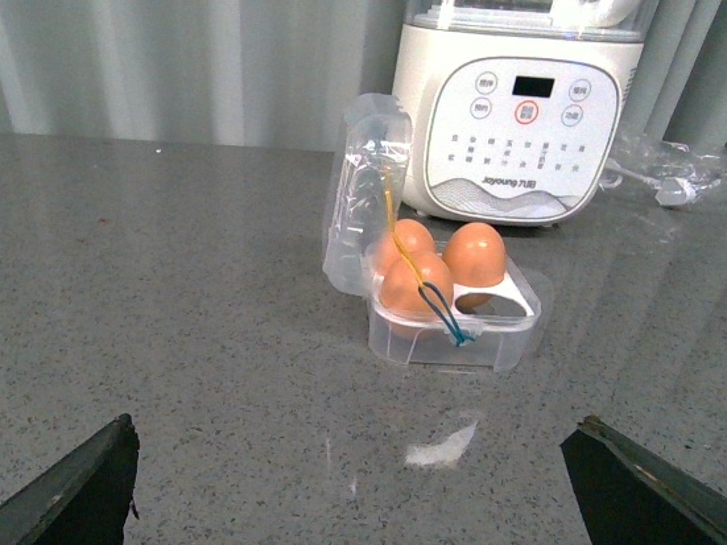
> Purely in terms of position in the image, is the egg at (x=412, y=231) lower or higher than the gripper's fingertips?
In the image, the egg at (x=412, y=231) appears higher than the gripper's fingertips.
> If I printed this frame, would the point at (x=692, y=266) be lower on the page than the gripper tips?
No.
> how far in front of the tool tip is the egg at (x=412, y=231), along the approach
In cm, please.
The approach-axis offset between the TCP and the egg at (x=412, y=231) is 24.4 cm.
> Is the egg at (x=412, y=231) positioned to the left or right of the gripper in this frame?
In this image, the egg at (x=412, y=231) sits on the gripper's right.
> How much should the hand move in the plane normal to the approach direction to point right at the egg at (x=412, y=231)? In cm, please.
The sideways and vertical offset from the gripper's axis to the egg at (x=412, y=231) is 6.1 cm right and 4.8 cm down.
